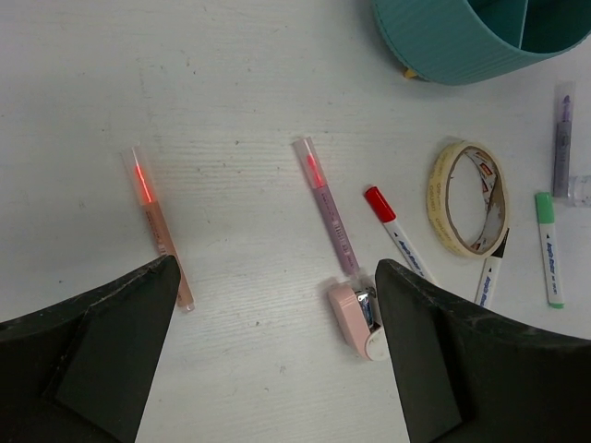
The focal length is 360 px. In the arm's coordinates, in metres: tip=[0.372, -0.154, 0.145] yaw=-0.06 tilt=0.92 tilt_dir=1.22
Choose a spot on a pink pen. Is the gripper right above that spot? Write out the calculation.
Pink pen: pixel (305, 148)
Where the gripper would land: (223, 244)
Offset right in the image ≈ 0.060 m
Offset up in the image ≈ 0.072 m
Image right, in the arm's axes = (cos(yaw), sin(yaw)) = (cos(-0.06), sin(-0.06)) = (0.998, -0.060)
Image up, in the arm's axes = (-sin(yaw), cos(yaw)) = (0.060, 0.998)
Move = offset right × image right + offset up × image up = 0.060 × (0.998, -0.060) + 0.072 × (0.060, 0.998) = (0.064, 0.068) m
New position = tip + move = (0.372, -0.154) + (0.064, 0.068) = (0.436, -0.086) m
Distance to move = √(0.064² + 0.068²) = 0.093 m
Lined up (within 0.02 m)? 0.093 ≥ 0.02, so no
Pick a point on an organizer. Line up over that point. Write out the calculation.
Organizer: pixel (454, 41)
Where the gripper would land: (223, 244)
Offset right in the image ≈ 0.134 m
Offset up in the image ≈ 0.133 m
Image right, in the arm's axes = (cos(yaw), sin(yaw)) = (cos(-0.06), sin(-0.06)) = (0.998, -0.060)
Image up, in the arm's axes = (-sin(yaw), cos(yaw)) = (0.060, 0.998)
Move = offset right × image right + offset up × image up = 0.134 × (0.998, -0.060) + 0.133 × (0.060, 0.998) = (0.142, 0.125) m
New position = tip + move = (0.372, -0.154) + (0.142, 0.125) = (0.514, -0.029) m
Distance to move = √(0.142² + 0.125²) = 0.189 m
Lined up before moving (within 0.02 m)? 0.189 ≥ 0.02, so no
